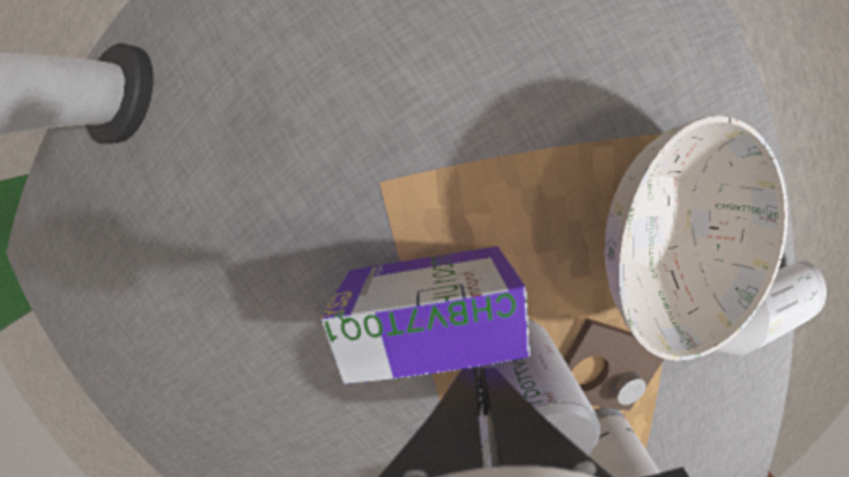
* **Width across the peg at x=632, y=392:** 0.030 m
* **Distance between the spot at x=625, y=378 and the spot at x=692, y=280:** 0.106 m
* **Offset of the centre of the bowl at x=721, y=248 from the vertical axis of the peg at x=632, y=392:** 0.154 m
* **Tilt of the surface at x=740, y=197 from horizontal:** 59°
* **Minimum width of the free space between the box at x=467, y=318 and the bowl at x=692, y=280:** 0.055 m
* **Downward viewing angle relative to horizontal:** 75°
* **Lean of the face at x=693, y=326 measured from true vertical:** 21°
